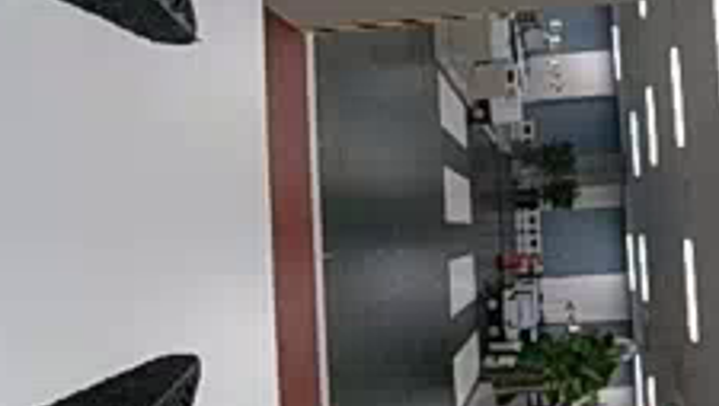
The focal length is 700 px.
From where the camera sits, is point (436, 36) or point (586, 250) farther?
point (586, 250)

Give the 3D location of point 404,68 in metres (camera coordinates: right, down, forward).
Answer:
(0.353, -1.023, 5.290)

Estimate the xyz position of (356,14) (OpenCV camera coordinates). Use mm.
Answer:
(-5, -765, 2838)

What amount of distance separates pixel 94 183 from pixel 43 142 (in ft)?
0.149

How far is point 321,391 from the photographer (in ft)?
10.399

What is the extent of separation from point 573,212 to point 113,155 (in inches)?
443.50

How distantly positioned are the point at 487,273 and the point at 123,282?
372.18 inches

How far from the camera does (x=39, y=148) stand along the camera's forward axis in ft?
1.352

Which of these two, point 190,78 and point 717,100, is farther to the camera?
point 717,100

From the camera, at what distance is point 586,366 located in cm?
890.0

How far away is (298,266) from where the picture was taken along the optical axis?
9.983ft

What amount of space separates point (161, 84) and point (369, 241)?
141.72 inches

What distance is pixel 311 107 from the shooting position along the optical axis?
3307 millimetres

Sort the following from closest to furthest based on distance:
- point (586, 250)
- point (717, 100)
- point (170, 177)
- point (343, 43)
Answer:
point (170, 177) < point (343, 43) < point (717, 100) < point (586, 250)

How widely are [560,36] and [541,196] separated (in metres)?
2.618

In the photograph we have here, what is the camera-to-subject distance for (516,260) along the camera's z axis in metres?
11.270

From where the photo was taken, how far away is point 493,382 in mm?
8487

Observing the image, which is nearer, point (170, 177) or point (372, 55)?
point (170, 177)

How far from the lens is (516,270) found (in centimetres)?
1118.1

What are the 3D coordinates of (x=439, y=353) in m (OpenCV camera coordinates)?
(0.692, 1.279, 5.893)

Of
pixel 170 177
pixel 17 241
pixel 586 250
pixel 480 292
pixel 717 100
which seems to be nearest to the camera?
pixel 17 241

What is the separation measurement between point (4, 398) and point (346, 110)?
3.517 meters

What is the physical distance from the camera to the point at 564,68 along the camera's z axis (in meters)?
10.949
